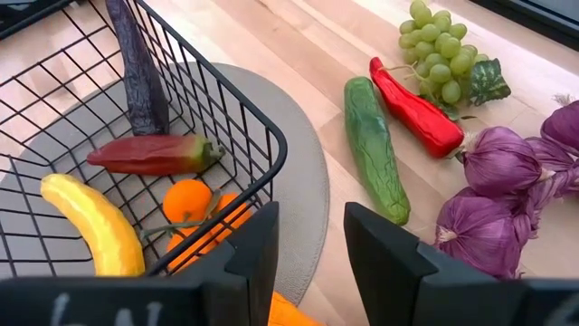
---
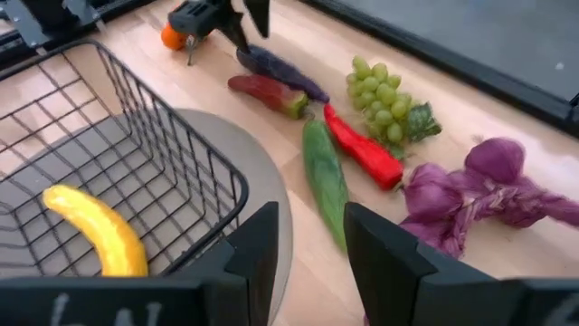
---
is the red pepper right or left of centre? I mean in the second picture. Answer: Right
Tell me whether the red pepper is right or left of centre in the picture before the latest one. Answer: Left
